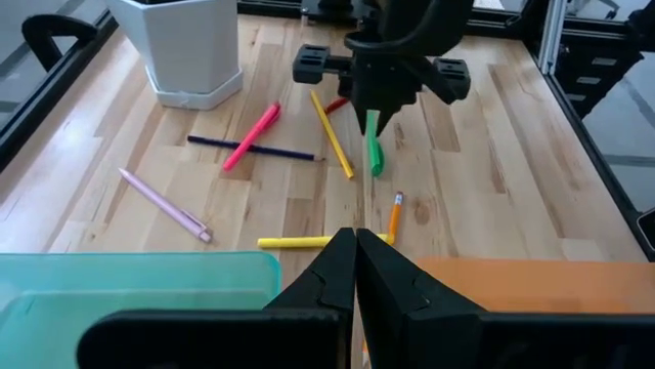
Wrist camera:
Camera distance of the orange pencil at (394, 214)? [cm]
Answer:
That's 36.9 cm.
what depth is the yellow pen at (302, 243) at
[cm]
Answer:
The camera is 33.7 cm from the yellow pen at (302, 243).
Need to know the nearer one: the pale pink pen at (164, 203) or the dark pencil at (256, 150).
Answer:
Going with the pale pink pen.
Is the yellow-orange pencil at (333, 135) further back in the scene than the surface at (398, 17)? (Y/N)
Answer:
Y
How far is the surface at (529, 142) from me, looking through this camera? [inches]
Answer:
About 18.2 in.
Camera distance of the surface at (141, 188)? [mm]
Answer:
The camera is 365 mm from the surface at (141, 188).
